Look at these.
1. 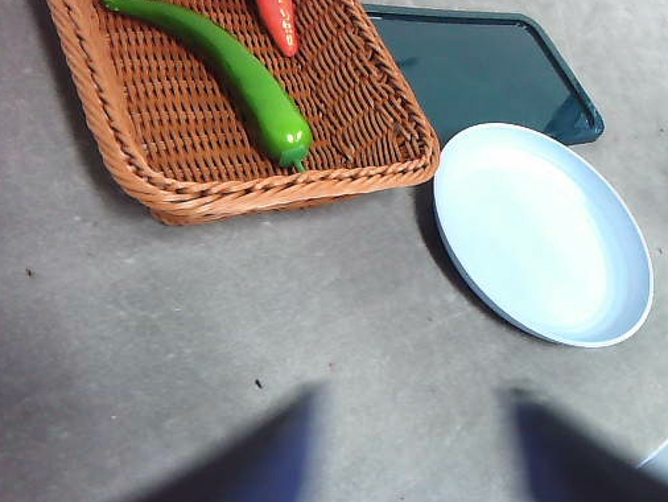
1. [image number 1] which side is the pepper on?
Left
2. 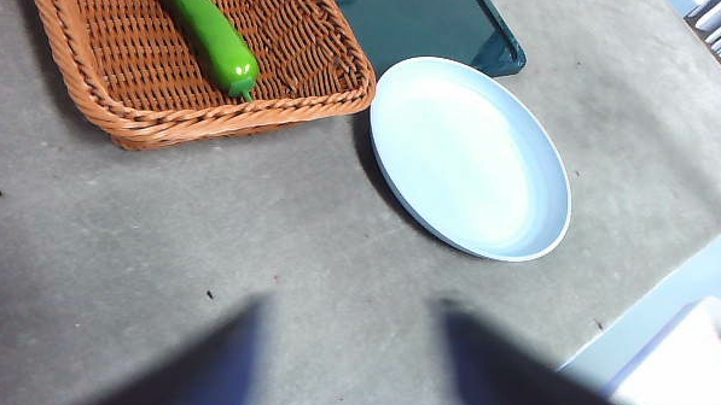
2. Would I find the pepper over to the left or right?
Left
